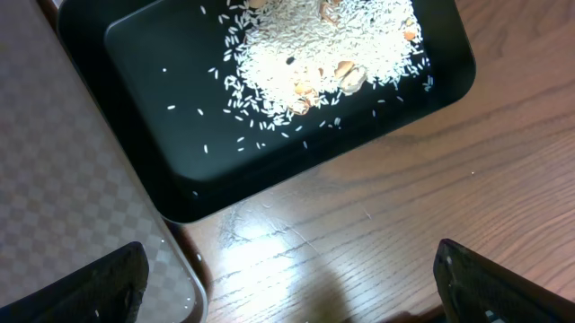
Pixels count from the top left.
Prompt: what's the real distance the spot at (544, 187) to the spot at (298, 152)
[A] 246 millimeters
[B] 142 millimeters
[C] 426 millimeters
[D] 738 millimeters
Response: [A] 246 millimeters

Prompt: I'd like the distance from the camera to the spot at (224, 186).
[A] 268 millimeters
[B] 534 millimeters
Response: [A] 268 millimeters

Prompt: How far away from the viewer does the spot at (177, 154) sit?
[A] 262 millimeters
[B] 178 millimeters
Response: [A] 262 millimeters

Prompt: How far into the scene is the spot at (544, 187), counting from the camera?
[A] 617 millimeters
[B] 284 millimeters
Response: [B] 284 millimeters

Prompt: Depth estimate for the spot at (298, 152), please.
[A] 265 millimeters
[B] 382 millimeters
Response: [A] 265 millimeters

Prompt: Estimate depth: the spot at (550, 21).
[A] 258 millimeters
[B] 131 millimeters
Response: [A] 258 millimeters

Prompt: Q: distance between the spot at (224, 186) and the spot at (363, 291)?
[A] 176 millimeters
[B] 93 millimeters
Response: [A] 176 millimeters

